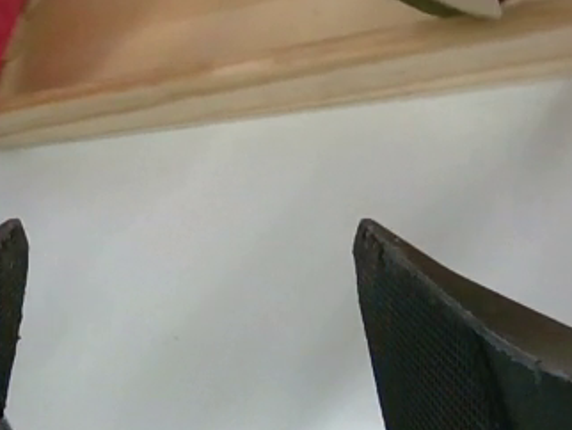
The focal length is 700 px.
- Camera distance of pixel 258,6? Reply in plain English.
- Estimated at 509 millimetres.
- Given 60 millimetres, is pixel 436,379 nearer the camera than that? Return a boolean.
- false
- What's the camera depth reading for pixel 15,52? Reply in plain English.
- About 606 millimetres from the camera.
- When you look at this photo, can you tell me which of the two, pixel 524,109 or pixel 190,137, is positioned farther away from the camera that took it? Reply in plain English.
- Pixel 190,137, I'd say.
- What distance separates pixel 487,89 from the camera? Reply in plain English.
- Somewhere near 412 millimetres.
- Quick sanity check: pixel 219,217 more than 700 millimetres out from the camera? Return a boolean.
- false
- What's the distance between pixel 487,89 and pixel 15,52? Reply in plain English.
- Approximately 420 millimetres.
